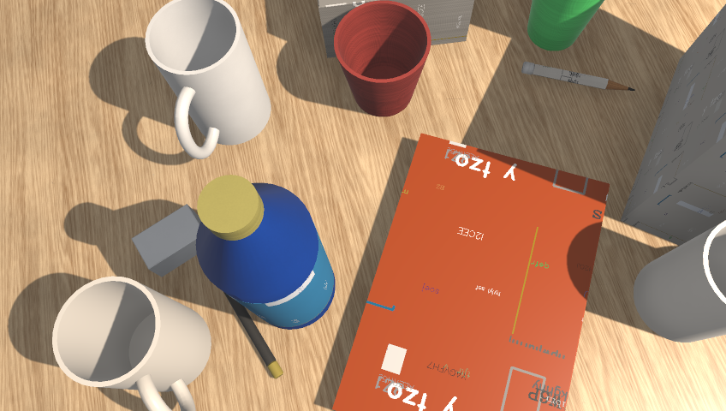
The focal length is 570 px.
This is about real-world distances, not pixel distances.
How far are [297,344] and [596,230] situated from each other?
250mm

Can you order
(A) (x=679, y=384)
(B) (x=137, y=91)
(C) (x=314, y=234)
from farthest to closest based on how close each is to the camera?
(B) (x=137, y=91)
(A) (x=679, y=384)
(C) (x=314, y=234)

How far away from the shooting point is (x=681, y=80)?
475 millimetres

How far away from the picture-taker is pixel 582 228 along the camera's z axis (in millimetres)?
447

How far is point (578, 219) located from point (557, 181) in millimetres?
34

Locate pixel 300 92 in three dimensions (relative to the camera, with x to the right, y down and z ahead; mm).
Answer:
(-58, -103, 523)

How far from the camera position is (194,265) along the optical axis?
18.58 inches

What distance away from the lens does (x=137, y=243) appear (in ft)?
1.48

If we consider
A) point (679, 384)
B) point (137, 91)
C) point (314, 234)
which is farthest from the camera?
point (137, 91)

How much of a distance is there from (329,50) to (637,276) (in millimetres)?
326

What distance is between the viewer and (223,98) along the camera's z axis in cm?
43.7

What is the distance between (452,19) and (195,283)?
31.5 cm

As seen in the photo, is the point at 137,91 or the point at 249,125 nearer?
the point at 249,125

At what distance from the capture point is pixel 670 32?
0.53m

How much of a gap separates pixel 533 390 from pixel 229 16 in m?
0.35

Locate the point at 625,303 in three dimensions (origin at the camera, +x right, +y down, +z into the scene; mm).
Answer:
(206, 77, 447)

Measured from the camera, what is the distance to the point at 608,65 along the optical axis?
1.702 ft

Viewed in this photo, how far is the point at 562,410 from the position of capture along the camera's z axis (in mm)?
403

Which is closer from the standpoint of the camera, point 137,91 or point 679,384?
point 679,384

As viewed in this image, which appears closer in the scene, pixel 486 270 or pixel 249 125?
pixel 486 270

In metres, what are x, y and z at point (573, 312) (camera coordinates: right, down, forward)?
(0.157, 0.080, 0.426)

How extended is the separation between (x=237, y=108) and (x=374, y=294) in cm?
18.4

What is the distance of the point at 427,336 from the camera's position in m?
0.42
